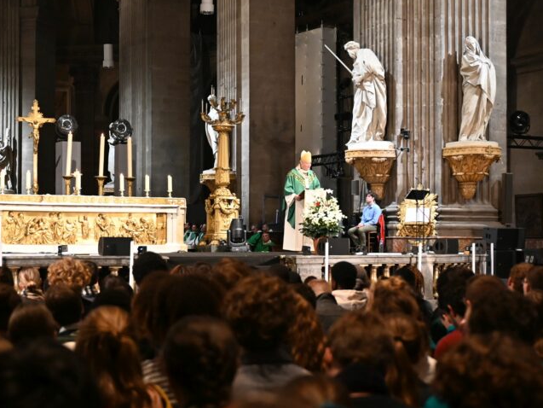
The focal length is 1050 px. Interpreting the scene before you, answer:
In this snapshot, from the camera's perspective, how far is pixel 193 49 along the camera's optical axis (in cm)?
3056

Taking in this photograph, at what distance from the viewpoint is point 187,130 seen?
25.5 m

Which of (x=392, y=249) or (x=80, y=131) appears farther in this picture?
(x=80, y=131)

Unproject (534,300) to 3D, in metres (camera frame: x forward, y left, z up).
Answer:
(4.78, -1.20, -0.44)

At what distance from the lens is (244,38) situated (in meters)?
20.4

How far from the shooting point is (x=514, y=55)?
29.3 meters

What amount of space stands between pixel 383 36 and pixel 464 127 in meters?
2.03

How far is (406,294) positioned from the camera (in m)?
5.23

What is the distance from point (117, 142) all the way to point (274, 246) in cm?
484

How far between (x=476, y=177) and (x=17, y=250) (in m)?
7.22

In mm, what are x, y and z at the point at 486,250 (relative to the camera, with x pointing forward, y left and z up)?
(15445, -3162, -685)

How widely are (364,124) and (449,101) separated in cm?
140

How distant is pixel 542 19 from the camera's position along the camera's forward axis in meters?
28.5

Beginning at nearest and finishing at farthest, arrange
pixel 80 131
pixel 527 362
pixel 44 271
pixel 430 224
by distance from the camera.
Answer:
pixel 527 362 < pixel 44 271 < pixel 430 224 < pixel 80 131

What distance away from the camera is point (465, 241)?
638 inches

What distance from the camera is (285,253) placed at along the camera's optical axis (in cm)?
1471

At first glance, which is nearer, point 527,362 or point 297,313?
point 527,362

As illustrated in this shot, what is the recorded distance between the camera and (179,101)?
25.2 meters

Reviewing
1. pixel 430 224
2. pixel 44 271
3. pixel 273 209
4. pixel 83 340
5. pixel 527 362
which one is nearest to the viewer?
pixel 527 362

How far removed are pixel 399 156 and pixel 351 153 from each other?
2.51ft

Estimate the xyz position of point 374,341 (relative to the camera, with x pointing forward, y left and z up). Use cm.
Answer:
(349, -34, -46)

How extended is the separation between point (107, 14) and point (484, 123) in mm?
24082

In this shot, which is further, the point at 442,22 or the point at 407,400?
the point at 442,22
